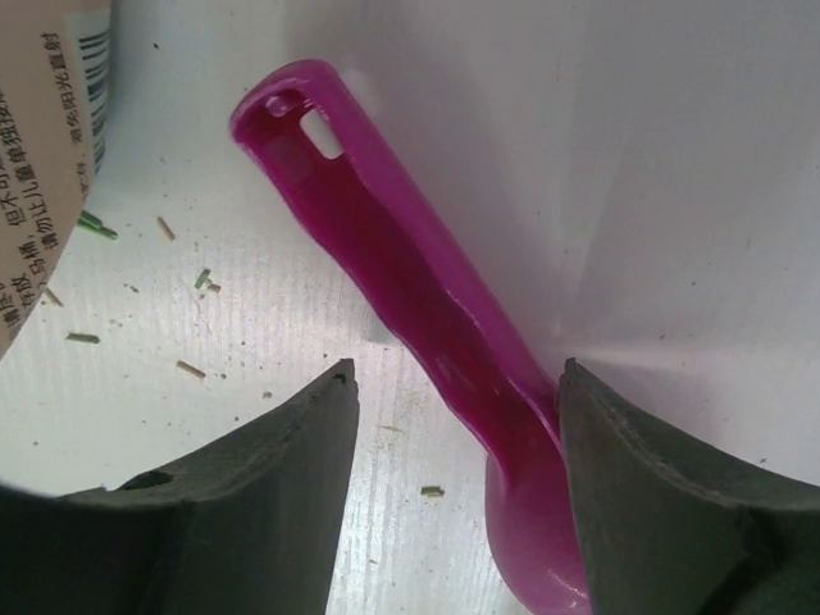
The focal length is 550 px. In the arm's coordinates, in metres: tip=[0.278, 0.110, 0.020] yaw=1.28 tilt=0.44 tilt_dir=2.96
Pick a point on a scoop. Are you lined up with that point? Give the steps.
Scoop: at (429, 295)
Spot straight below the gripper: (458, 370)
Gap right in the image ≈ -0.007 m
Gap up in the image ≈ 0.023 m
Image right, in the arm's axes = (cos(yaw), sin(yaw)) = (cos(1.28), sin(1.28)) = (0.287, 0.958)
Image up, in the arm's axes = (-sin(yaw), cos(yaw)) = (-0.958, 0.287)
Move = gap right × image right + gap up × image up = -0.007 × (0.287, 0.958) + 0.023 × (-0.958, 0.287) = (-0.024, 0.000) m
Target = tip + move = (0.278, 0.110) + (-0.024, 0.000) = (0.254, 0.110) m
Length of the move = √((-0.024)² + 0.000²) = 0.024 m
Lined up (within 0.02 m)? 0.024 ≥ 0.02, so no
